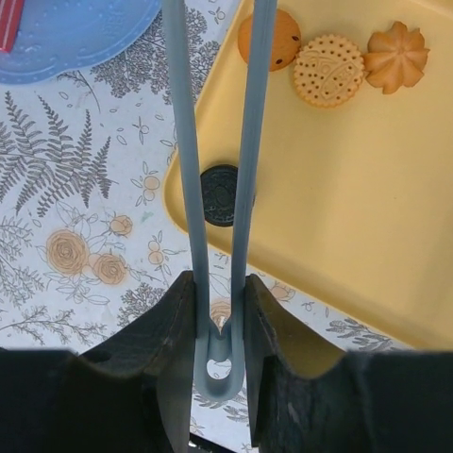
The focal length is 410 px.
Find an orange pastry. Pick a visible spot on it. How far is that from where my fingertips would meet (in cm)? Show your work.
Where the fingertips would meet: pixel (220, 281), depth: about 14.9 cm
Orange pastry: pixel (394, 60), depth: about 26.8 cm
Ahead = object depth - fingertip depth = 26.8 - 14.9 = 11.9 cm
Right of the fingertips: about 11.4 cm
Down from the fingertips: about -13.1 cm
Total distance = sqrt(ahead^2 + right^2 + down^2) = sqrt(11.9^2 + 11.4^2 + (-13.1)^2) = 21.1 cm
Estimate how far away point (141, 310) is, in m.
0.347
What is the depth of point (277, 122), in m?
0.298
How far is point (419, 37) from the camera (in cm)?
26.6
